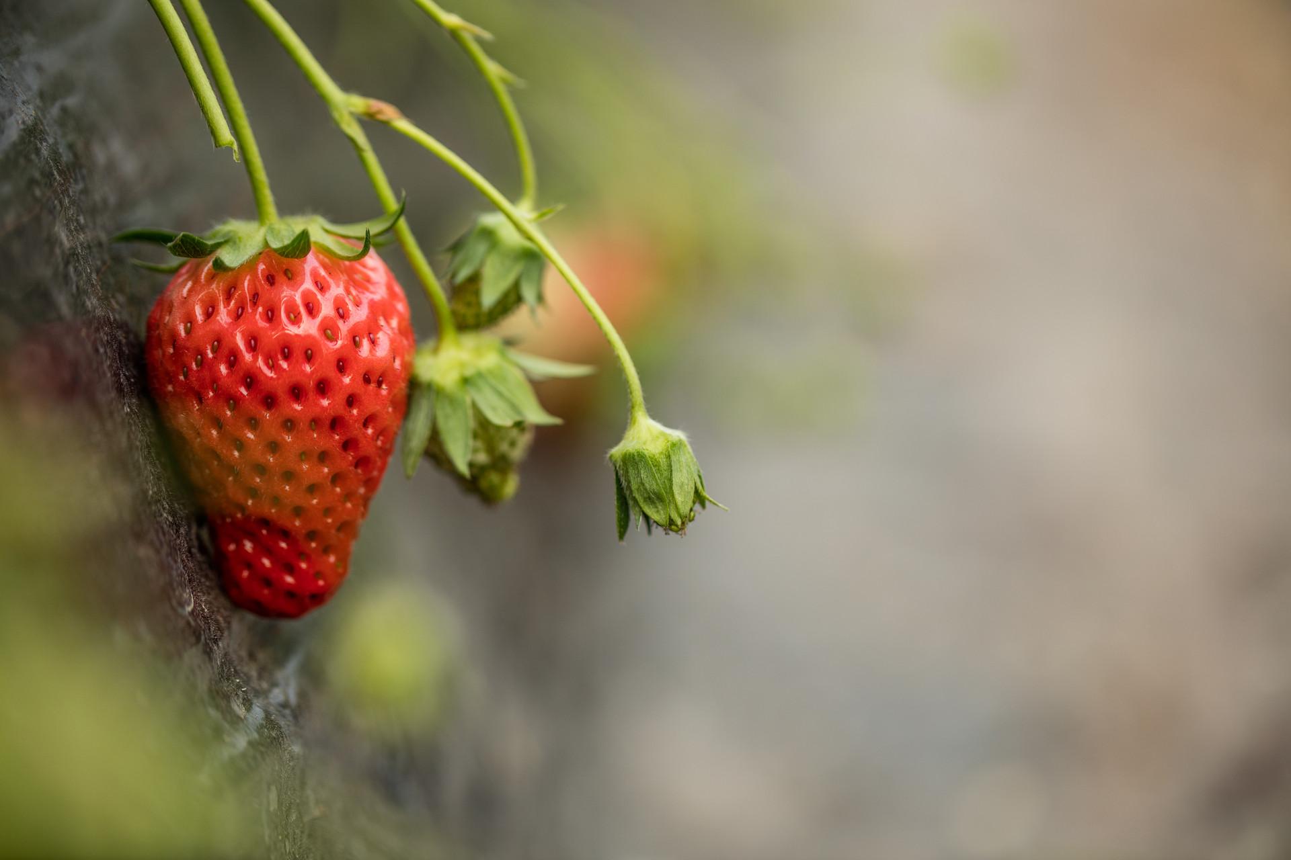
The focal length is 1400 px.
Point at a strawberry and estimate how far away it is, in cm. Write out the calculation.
Location: (282, 406)
Edges: (282, 246), (284, 615)
Size in pixels = sqrt((284 - 282)^2 + (615 - 246)^2) = 369 px
True size: about 4.4 cm
Distance = focal length * true size / size in pixels = 1400 * 4.4 / 369 = 16.7 cm
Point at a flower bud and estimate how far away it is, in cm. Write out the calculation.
Location: (656, 478)
Edges: (641, 418), (670, 530)
Size in pixels = sqrt((670 - 641)^2 + (530 - 418)^2) = 116 px
True size: about 1.4 cm
Distance = focal length * true size / size in pixels = 1400 * 1.4 / 116 = 16.9 cm
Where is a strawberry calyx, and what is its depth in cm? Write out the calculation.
Location: (265, 238)
Edges: (113, 240), (402, 217)
Size in pixels = sqrt((402 - 113)^2 + (240 - 217)^2) = 290 px
True size: about 3.4 cm
Distance = focal length * true size / size in pixels = 1400 * 3.4 / 290 = 16.4 cm
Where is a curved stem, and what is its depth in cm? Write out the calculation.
Location: (523, 227)
Edges: (360, 95), (645, 415)
Size in pixels = sqrt((645 - 360)^2 + (415 - 95)^2) = 429 px
True size: about 5.1 cm
Distance = focal length * true size / size in pixels = 1400 * 5.1 / 429 = 16.6 cm
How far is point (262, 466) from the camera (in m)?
0.168
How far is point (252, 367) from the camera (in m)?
0.163
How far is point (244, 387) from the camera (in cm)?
16.4
